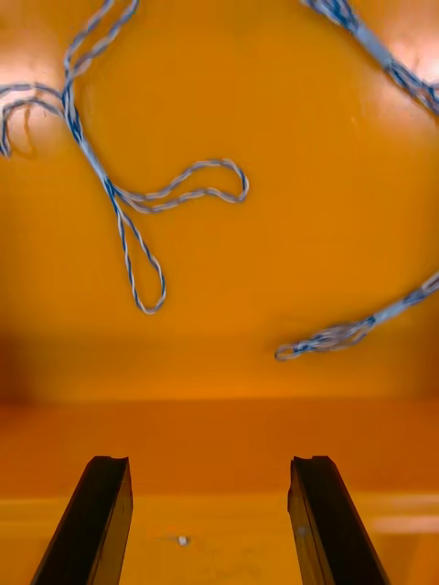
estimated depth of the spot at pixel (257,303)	20.1 cm.
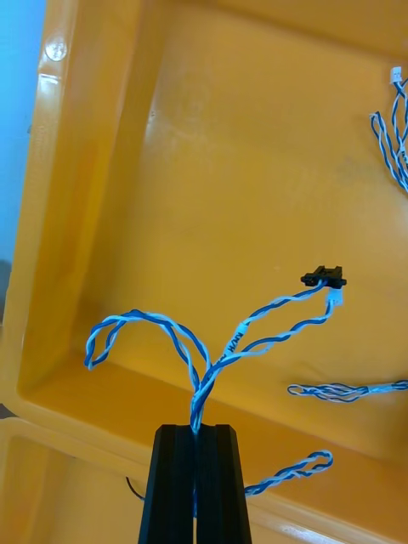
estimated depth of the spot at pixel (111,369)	27.9 cm.
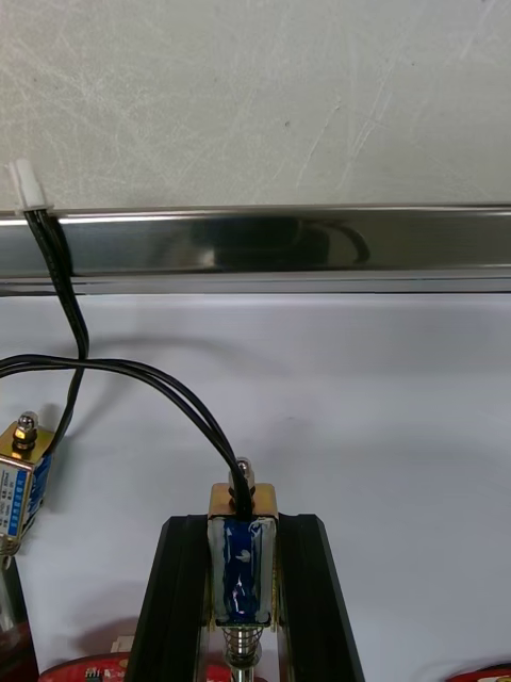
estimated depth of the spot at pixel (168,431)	12.3 cm.
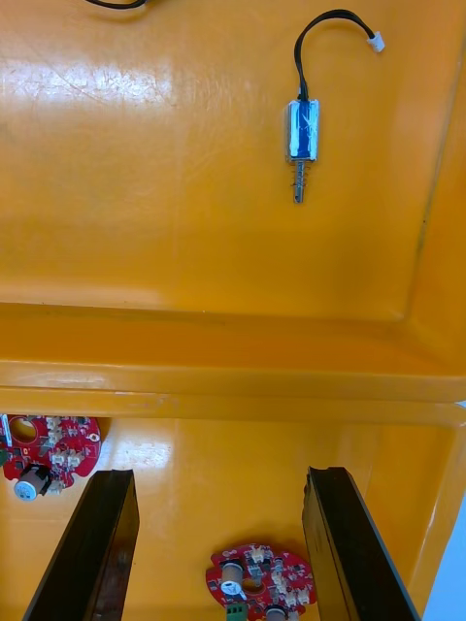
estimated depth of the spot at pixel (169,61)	20.1 cm.
